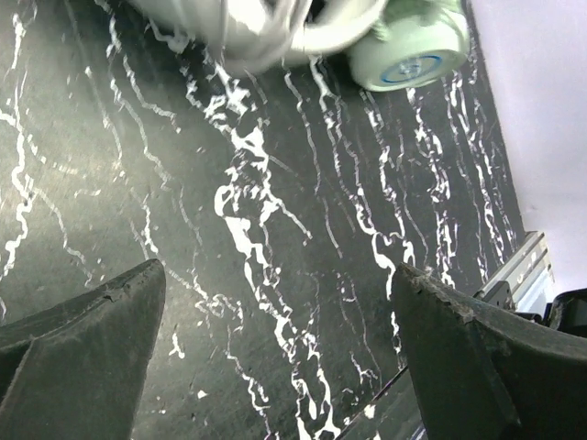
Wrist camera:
### distance camera pixel 312,206
0.326 m

### Using depth, how far is pixel 315,322 from pixel 113,59?
0.229 m

### Check whether the distance from the camera to pixel 82,334 exceeds 0.2 m. Answer yes or no.
no

